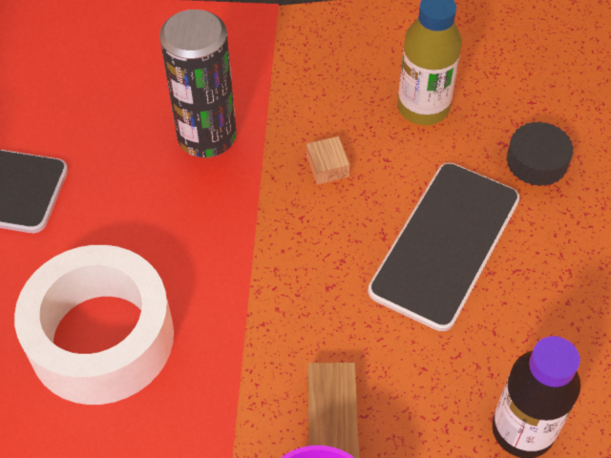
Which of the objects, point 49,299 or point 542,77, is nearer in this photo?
point 49,299

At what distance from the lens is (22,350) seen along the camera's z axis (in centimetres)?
78.2

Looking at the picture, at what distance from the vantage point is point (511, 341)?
0.786 metres

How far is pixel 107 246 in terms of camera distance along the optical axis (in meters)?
0.778

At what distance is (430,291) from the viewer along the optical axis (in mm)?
802

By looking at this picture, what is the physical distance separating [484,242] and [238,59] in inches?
11.78

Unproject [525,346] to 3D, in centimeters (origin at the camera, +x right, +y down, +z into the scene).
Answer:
(17.2, 9.2, 78.4)

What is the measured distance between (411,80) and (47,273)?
1.136 feet

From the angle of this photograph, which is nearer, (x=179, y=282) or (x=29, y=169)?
(x=179, y=282)

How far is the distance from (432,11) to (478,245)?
0.637 feet

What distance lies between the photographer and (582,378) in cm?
76.9

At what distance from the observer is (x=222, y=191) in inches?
34.12

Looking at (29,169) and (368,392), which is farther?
(29,169)

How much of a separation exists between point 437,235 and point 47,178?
0.337 metres

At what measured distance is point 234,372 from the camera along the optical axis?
0.771 metres

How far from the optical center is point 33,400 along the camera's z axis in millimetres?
759

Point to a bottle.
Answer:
(537, 398)

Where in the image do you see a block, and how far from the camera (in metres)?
[327,160], 0.863 metres

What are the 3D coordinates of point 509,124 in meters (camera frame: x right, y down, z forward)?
(0.184, -0.094, 0.908)
